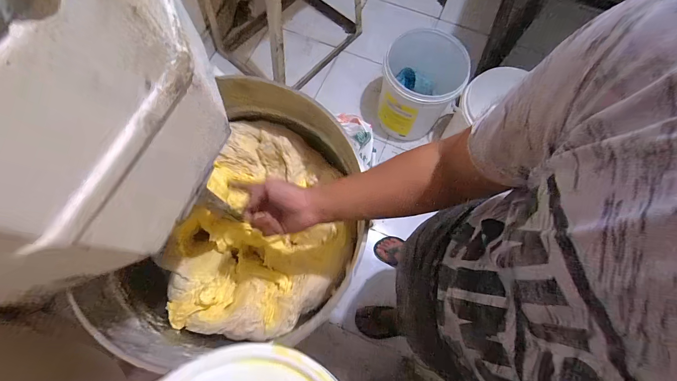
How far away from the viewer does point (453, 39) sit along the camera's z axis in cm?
118.3

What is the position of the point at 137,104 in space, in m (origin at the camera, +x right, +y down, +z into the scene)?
(-0.162, -0.069, 0.242)

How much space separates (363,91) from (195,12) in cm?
88.5

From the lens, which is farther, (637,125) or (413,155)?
(413,155)

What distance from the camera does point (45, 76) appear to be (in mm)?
180

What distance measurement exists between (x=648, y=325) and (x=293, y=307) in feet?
1.605

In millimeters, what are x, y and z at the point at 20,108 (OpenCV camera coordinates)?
(-186, -48, 176)

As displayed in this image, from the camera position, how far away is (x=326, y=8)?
5.587 ft

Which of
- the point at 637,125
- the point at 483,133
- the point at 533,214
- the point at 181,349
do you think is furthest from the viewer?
the point at 181,349

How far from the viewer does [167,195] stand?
1.139 feet

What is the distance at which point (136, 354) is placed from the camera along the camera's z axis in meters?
0.413

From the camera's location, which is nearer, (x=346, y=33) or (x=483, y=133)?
(x=483, y=133)

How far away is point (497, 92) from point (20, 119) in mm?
1188

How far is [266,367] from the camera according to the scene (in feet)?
1.114

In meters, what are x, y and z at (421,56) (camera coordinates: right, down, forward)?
(0.335, -0.545, 1.219)

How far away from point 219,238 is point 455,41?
1.138 m

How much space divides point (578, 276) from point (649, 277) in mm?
34

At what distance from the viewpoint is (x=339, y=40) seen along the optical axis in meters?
1.597

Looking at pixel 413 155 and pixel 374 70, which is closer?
pixel 413 155

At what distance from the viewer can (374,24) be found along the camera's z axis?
5.280 feet

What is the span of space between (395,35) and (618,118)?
1667mm

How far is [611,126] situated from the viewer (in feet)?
0.546

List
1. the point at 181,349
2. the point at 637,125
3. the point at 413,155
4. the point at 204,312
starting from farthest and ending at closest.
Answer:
1. the point at 204,312
2. the point at 181,349
3. the point at 413,155
4. the point at 637,125
